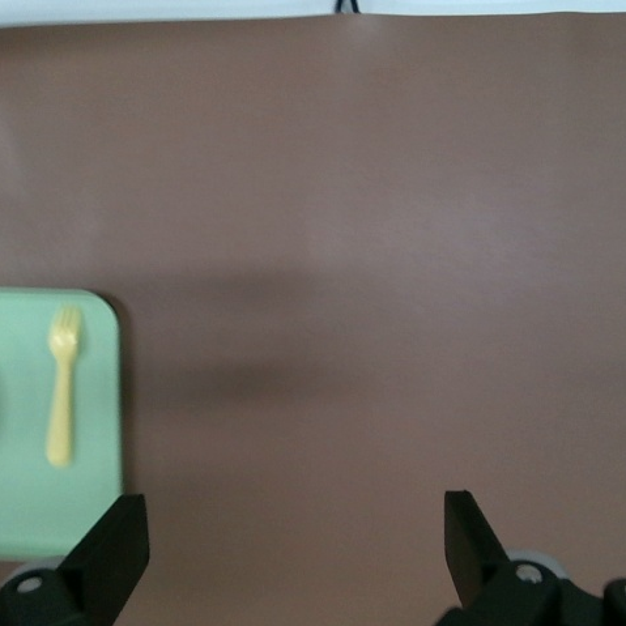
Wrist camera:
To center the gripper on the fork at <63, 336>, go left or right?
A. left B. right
A
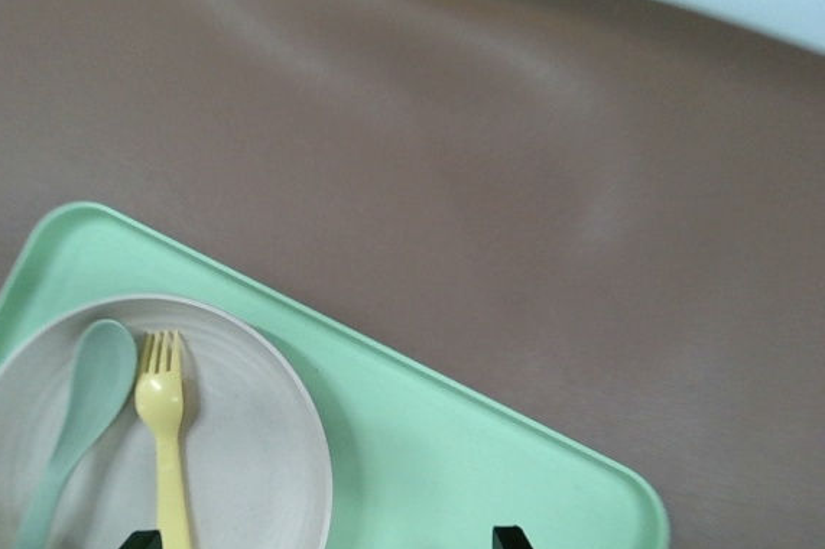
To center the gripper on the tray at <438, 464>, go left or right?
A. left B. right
B
